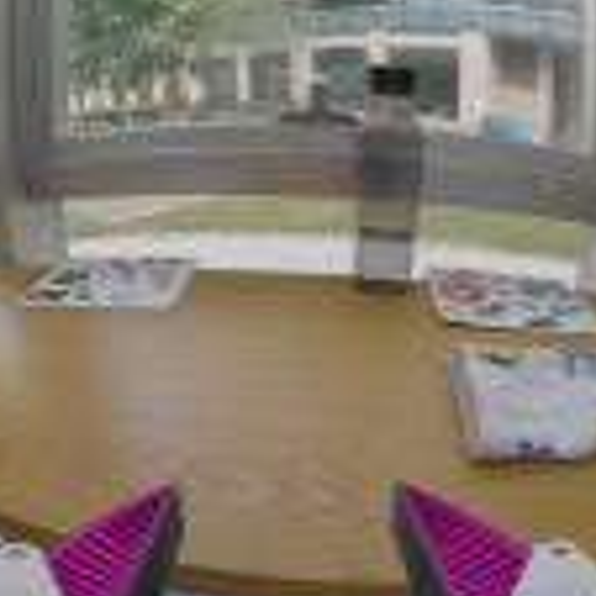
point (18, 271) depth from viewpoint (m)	0.580
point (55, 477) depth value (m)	0.264
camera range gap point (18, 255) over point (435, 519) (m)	0.493
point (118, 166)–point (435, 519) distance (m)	0.607
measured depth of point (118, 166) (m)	0.592
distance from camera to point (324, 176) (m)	0.579
